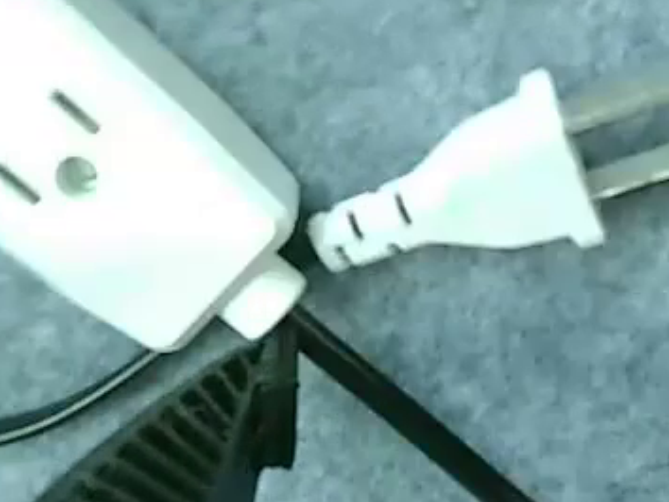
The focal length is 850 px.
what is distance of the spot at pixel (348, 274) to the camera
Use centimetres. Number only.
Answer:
13.9
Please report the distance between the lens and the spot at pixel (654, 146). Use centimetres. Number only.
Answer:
13.0
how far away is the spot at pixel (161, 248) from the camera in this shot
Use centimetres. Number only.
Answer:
11.9
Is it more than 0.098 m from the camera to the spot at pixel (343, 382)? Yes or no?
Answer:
yes
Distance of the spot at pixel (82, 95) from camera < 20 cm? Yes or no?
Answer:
yes
